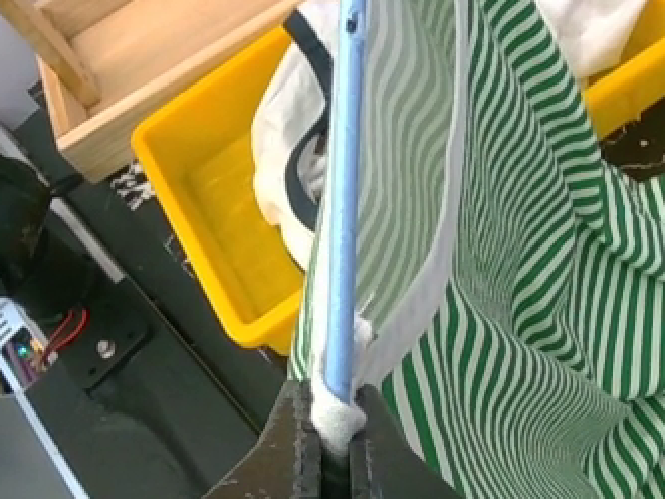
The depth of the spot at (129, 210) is 70.3 centimetres.
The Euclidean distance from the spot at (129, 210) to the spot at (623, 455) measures 46.6 centimetres.
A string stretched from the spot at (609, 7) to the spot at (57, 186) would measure 49.4 centimetres.
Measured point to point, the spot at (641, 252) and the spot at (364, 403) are 36.2 centimetres apart.
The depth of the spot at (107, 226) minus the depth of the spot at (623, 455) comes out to 30.0 centimetres.
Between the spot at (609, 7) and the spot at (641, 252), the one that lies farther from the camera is the spot at (609, 7).
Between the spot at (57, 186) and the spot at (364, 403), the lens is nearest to the spot at (364, 403).
